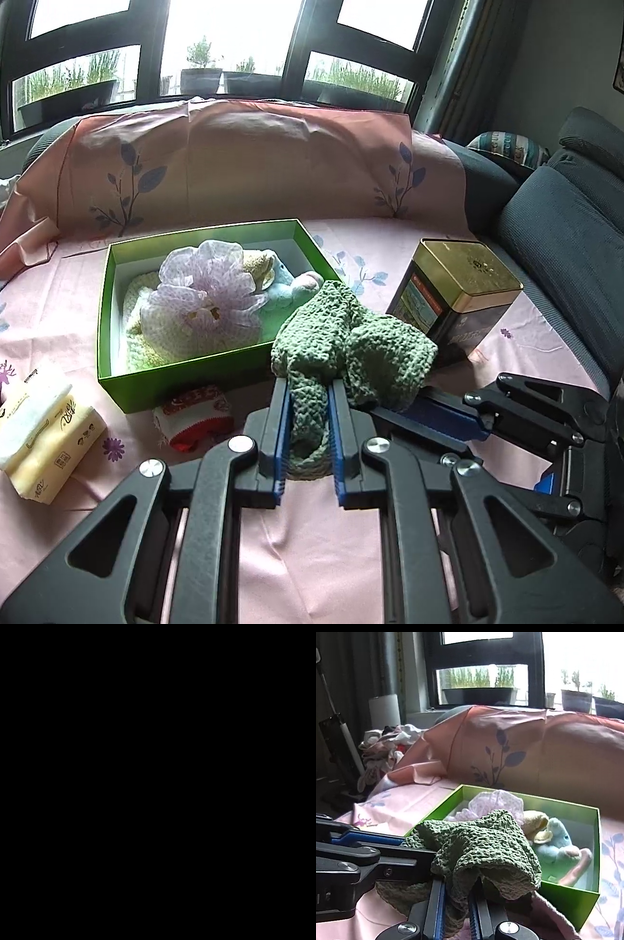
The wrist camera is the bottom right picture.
Question: Give me the range from the camera to the lilac cloth at (552, 916). (in inches)
Answer: 7.7

Question: Range to the spot at (405, 641), in inches?
Answer: 47.6

Question: I want to know how far the spot at (611, 872) is from the camera. (in inches)
Answer: 12.5

Question: please estimate depth for the box at (571, 897)
(in inches)
Answer: 8.7

Question: Say how far the lilac cloth at (552, 916) is from the box at (571, 897). (in inches)
Answer: 1.6

Question: which is deeper the spot at (418, 789) or the spot at (391, 768)
Answer: spot at (391, 768)

Question: At what distance from the camera does the spot at (466, 774) appear, in inches?
Answer: 28.1

